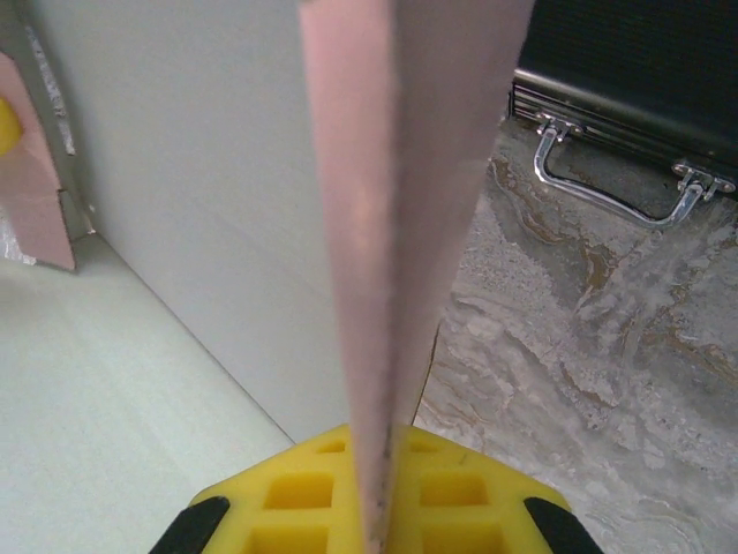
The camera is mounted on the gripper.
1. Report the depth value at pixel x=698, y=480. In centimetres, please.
around 25.8 centimetres
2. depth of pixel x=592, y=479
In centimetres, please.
around 27.3 centimetres
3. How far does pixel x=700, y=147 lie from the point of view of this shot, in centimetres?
around 26.0 centimetres
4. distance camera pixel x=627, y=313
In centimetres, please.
around 29.2 centimetres
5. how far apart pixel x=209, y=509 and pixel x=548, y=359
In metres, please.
around 0.277 metres
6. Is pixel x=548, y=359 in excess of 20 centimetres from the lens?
yes
